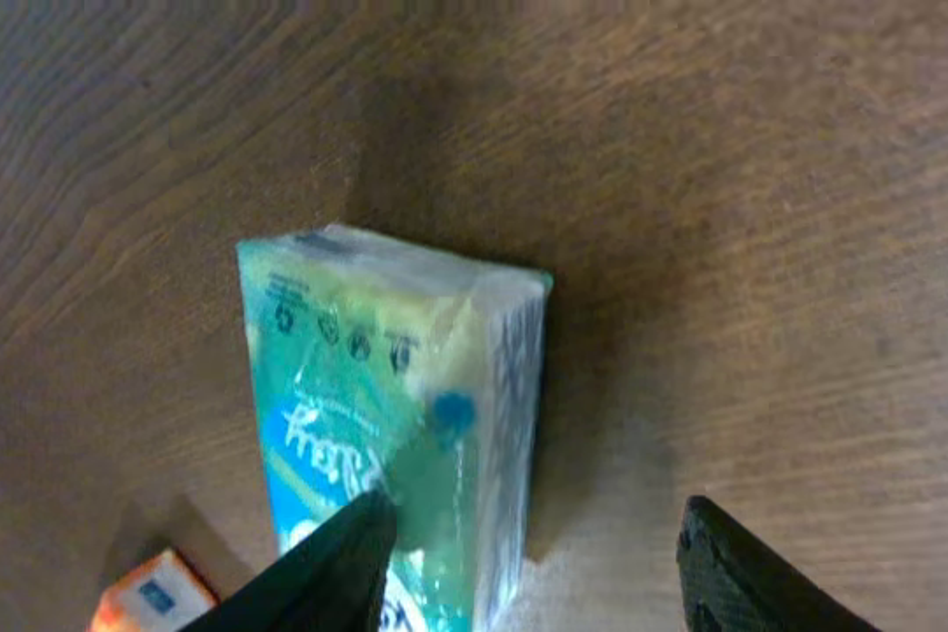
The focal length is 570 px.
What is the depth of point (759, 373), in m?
0.092
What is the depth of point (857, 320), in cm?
8.3
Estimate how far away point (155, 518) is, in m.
0.199
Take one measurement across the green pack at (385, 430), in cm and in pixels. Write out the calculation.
Actual size ≈ 5.2 cm
Edges: (256, 417), (532, 446)
Apparent size = sqrt((532 - 256)^2 + (446 - 417)^2) = 278 px
